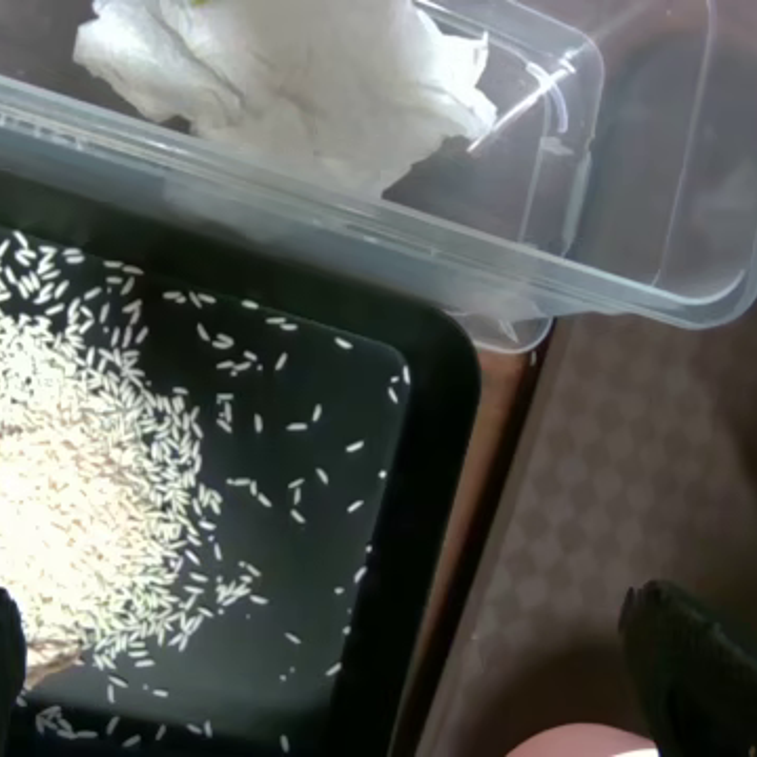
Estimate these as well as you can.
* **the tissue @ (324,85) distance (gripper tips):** 19 centimeters.
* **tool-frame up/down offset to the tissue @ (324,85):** Up by 6 centimeters.
